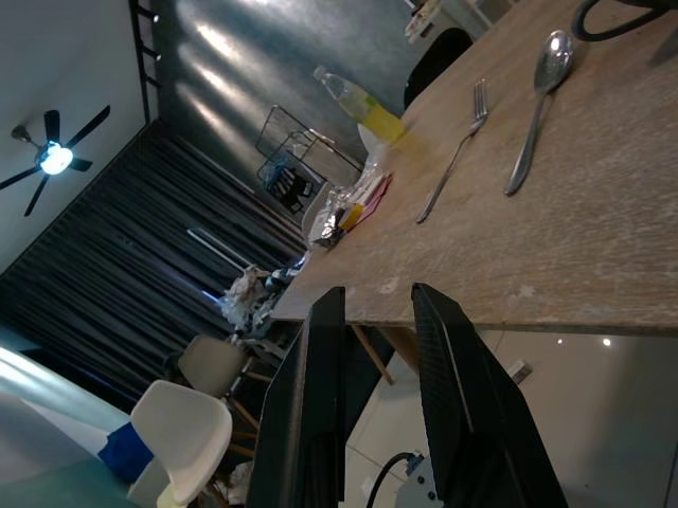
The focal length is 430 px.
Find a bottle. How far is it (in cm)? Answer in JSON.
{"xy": [356, 101], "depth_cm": 87.9}
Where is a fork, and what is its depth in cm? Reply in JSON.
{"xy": [478, 122], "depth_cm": 50.7}
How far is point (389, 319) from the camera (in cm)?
37.2
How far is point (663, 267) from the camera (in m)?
0.165
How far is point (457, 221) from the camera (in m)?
0.379
